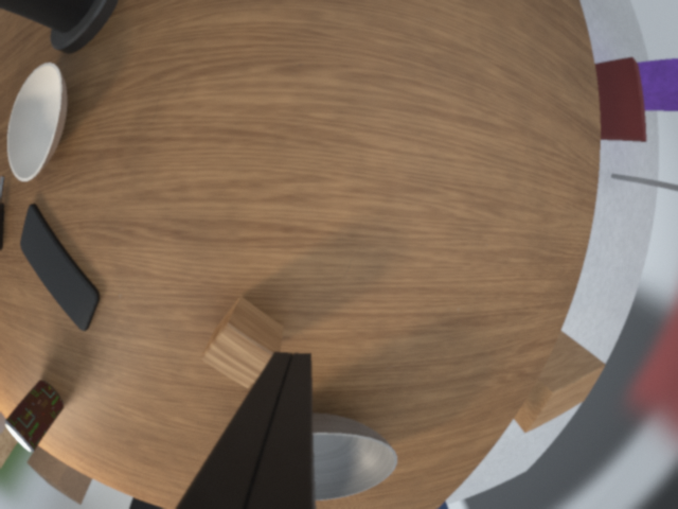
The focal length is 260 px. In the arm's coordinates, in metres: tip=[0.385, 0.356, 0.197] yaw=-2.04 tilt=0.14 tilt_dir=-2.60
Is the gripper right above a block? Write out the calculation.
Block: pixel (243, 343)
Spot straight below the gripper: (299, 261)
Error right in the picture ≈ -0.039 m
Error up in the picture ≈ -0.042 m
Picture right, in the arm's axes = (cos(yaw), sin(yaw)) = (cos(-2.04), sin(-2.04)) = (-0.452, -0.892)
Picture up, in the arm's axes = (-sin(yaw), cos(yaw)) = (0.892, -0.452)
Move = error right × picture right + error up × picture up = -0.039 × (-0.452, -0.892) + (-0.042) × (0.892, -0.452) = (-0.020, 0.054) m
Goal = tip + move = (0.385, 0.356) + (-0.020, 0.054) = (0.365, 0.410) m
Length of the move = √((-0.020)² + 0.054²) = 0.058 m
Lined up (within 0.02 m)? 0.058 ≥ 0.02, so no
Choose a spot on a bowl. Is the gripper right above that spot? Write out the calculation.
Bowl: pixel (348, 457)
Spot straight below the gripper: (299, 261)
Error right in the picture ≈ 0.045 m
Error up in the picture ≈ -0.259 m
Picture right, in the arm's axes = (cos(yaw), sin(yaw)) = (cos(-2.04), sin(-2.04)) = (-0.452, -0.892)
Picture up, in the arm's axes = (-sin(yaw), cos(yaw)) = (0.892, -0.452)
Move = error right × picture right + error up × picture up = 0.045 × (-0.452, -0.892) + (-0.259) × (0.892, -0.452) = (-0.251, 0.077) m
Goal = tip + move = (0.385, 0.356) + (-0.251, 0.077) = (0.134, 0.433) m
Length of the move = √((-0.251)² + 0.077²) = 0.263 m
Lined up (within 0.02 m)? 0.263 ≥ 0.02, so no
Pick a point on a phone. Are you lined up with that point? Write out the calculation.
Phone: pixel (58, 269)
Spot straight below the gripper: (299, 261)
Error right in the picture ≈ -0.259 m
Error up in the picture ≈ -0.004 m
Picture right, in the arm's axes = (cos(yaw), sin(yaw)) = (cos(-2.04), sin(-2.04)) = (-0.452, -0.892)
Picture up, in the arm's axes = (-sin(yaw), cos(yaw)) = (0.892, -0.452)
Move = error right × picture right + error up × picture up = -0.259 × (-0.452, -0.892) + (-0.004) × (0.892, -0.452) = (0.114, 0.233) m
Goal = tip + move = (0.385, 0.356) + (0.114, 0.233) = (0.499, 0.589) m
Length of the move = √(0.114² + 0.233²) = 0.259 m
Lined up (within 0.02 m)? 0.259 ≥ 0.02, so no
